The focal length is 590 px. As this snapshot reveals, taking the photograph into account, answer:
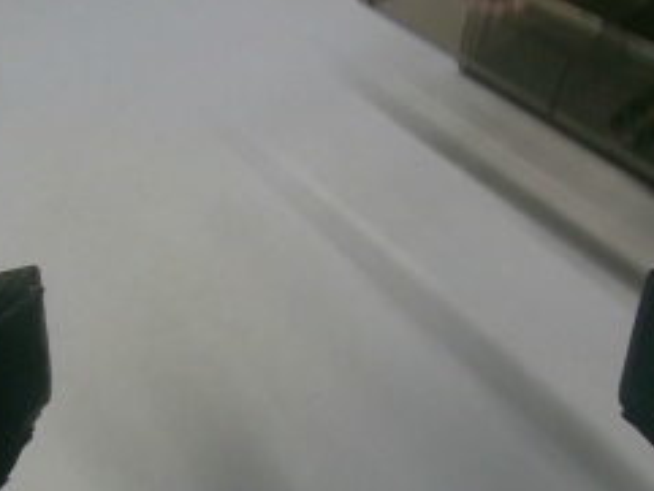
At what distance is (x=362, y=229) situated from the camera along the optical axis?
229 mm

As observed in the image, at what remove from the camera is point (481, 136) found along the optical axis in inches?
10.44

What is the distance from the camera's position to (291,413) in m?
0.182

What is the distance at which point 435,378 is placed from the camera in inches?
7.56

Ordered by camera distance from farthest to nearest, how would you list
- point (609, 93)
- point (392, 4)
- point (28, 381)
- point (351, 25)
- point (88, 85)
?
point (351, 25) > point (88, 85) > point (392, 4) > point (609, 93) > point (28, 381)

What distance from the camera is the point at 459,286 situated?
0.704ft

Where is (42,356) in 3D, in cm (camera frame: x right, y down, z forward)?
(-4.2, 1.6, 8.2)

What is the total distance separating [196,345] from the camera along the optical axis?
0.194 meters

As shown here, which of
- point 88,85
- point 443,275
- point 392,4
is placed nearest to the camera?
point 392,4

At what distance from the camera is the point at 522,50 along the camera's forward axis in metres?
0.167

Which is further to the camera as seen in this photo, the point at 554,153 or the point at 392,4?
the point at 554,153

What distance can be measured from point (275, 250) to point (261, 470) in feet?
0.267

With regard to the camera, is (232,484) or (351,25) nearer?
(232,484)

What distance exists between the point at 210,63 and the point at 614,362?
219mm

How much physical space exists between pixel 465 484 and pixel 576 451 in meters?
0.036

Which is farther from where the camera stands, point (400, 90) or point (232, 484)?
point (400, 90)

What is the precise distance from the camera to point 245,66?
29.1cm

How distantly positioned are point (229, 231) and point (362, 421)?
88mm

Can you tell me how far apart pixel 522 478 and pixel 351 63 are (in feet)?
0.667

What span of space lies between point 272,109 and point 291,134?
0.063ft

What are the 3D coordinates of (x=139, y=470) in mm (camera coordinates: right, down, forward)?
(-55, 66, 168)

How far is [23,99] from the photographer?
0.270 metres

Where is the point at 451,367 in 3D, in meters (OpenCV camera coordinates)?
(0.040, 0.040, 0.195)
